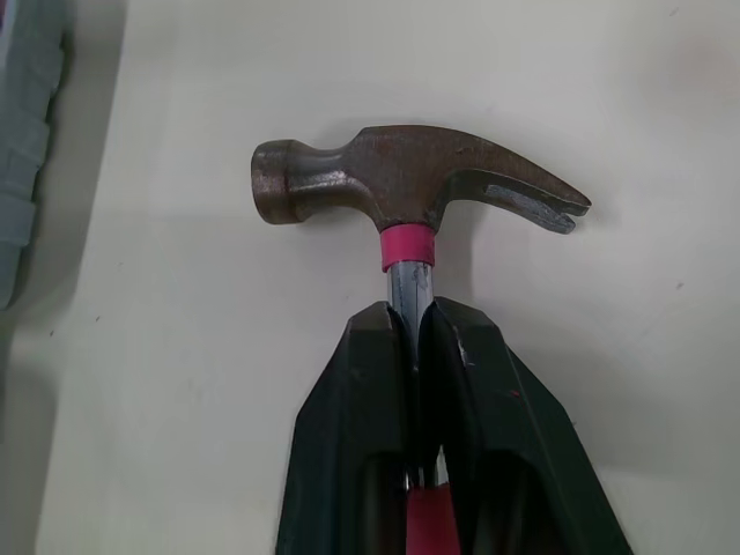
- How much distance separates the camera from the hammer at (411, 178)? (in m)
- 0.099 metres
- Check whether the distance from the camera to the spot at pixel (20, 322) is below 0.3 metres.
- yes
- Which of the spot at pixel (51, 98) and the spot at pixel (287, 360) is the camera farther from?
- the spot at pixel (51, 98)
- Compute the depth of the spot at pixel (474, 213) in camera coordinates. (in m)
- 0.106 metres
